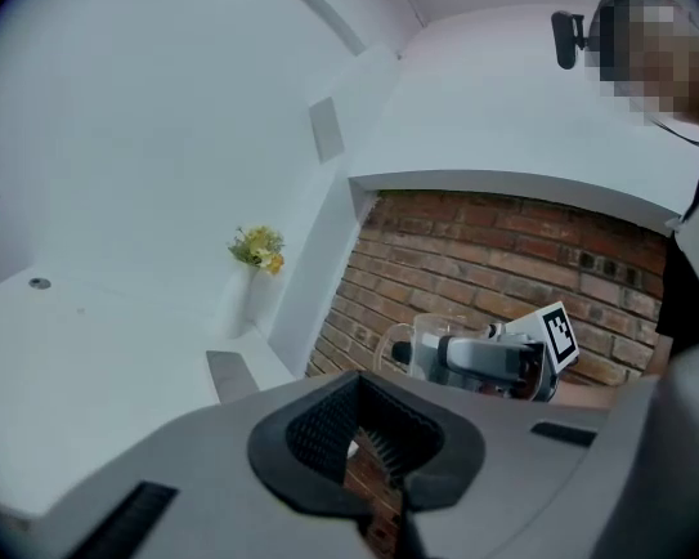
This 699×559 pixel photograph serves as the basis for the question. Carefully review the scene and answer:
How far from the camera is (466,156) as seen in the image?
1.287 feet

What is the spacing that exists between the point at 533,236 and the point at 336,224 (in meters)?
0.605

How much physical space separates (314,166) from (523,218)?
28.48 inches

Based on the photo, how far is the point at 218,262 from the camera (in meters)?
0.568

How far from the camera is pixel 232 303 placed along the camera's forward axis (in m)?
0.514

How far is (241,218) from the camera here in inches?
22.94

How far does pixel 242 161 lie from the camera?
52.7 cm

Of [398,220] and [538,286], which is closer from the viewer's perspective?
[538,286]

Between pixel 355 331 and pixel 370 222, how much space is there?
41.1 cm

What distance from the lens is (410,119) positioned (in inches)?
21.56

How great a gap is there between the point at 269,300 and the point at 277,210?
321mm

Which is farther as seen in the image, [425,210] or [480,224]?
[425,210]

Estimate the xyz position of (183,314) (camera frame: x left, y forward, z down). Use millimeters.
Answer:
(535, 517, 112)

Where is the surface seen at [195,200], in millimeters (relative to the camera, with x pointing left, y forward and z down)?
(459, 472, -234)

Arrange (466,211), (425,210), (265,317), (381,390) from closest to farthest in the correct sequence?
(381,390), (466,211), (425,210), (265,317)

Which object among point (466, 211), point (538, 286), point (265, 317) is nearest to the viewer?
point (538, 286)

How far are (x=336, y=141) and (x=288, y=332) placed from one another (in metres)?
0.706

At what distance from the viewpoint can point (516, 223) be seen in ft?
1.322

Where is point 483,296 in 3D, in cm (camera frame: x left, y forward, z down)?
(-33.4, 42.4, 4.3)

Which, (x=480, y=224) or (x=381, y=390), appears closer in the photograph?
(x=381, y=390)

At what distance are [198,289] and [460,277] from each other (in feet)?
2.583

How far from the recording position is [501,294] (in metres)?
0.397

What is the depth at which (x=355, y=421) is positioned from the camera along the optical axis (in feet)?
0.313
